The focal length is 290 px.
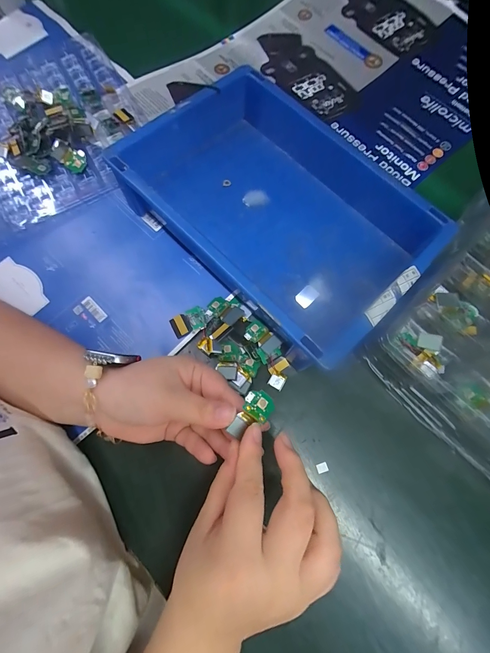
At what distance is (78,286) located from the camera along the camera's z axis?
12.70 inches

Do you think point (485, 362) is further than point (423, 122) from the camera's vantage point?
No

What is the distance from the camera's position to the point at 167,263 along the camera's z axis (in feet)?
1.082

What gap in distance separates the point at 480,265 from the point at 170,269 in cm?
32.8

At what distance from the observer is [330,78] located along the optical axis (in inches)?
17.48

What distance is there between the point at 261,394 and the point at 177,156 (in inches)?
11.63

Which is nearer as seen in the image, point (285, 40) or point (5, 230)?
point (5, 230)

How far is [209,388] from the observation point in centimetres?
23.5

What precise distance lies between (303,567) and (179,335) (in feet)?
0.704

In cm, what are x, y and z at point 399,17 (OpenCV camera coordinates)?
(24.7, -49.5, 46.9)

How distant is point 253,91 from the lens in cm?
34.3

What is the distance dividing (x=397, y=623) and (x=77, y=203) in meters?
0.521

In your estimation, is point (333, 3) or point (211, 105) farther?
point (333, 3)

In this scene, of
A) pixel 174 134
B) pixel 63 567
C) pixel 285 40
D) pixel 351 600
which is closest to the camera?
pixel 63 567

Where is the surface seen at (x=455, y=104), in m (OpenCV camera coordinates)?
(0.313, -0.331, 0.435)

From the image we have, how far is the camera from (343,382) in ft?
1.009

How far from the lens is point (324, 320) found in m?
0.297

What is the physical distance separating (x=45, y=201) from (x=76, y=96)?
0.511ft

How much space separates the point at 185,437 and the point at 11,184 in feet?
1.184

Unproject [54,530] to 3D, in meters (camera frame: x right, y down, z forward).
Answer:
(-0.118, 0.127, 0.182)

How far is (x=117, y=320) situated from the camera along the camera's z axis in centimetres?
31.2

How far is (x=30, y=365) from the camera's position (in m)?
0.240

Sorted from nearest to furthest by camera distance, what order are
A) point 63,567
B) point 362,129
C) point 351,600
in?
1. point 63,567
2. point 351,600
3. point 362,129
